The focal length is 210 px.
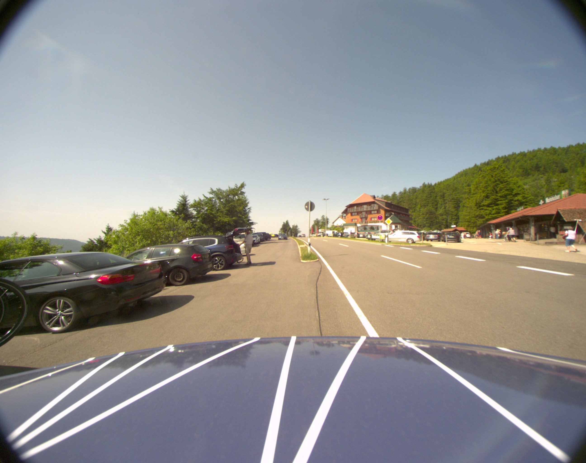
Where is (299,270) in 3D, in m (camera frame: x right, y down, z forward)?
(0.22, 1.60, 9.12)

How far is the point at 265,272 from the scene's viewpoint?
29.9ft

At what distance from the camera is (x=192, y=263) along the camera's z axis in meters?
6.84

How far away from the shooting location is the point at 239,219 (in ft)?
107

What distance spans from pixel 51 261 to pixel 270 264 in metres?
14.2

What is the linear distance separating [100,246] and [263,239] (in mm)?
23024

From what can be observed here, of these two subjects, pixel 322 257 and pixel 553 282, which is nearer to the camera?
pixel 553 282

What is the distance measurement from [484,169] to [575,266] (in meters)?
71.4

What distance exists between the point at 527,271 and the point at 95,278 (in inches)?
491

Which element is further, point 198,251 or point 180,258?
point 198,251

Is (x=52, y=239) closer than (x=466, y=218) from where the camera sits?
Yes

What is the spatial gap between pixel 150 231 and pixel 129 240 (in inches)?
85.1

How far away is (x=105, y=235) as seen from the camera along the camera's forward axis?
27.5 m

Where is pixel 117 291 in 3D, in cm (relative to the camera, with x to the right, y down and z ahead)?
(-335, 109, 390)

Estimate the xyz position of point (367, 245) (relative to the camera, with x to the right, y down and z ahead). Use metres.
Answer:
(7.44, 1.16, 20.96)

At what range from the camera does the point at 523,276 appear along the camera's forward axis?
6581mm

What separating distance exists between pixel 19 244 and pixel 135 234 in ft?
27.9

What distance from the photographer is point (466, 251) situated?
540 inches

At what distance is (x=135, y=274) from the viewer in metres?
4.20

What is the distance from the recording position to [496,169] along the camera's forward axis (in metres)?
56.9

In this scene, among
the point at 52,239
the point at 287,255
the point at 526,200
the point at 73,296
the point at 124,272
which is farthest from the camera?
the point at 526,200

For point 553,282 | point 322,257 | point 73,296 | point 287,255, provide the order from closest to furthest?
point 73,296 < point 553,282 < point 322,257 < point 287,255

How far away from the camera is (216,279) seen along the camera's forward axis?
322 inches
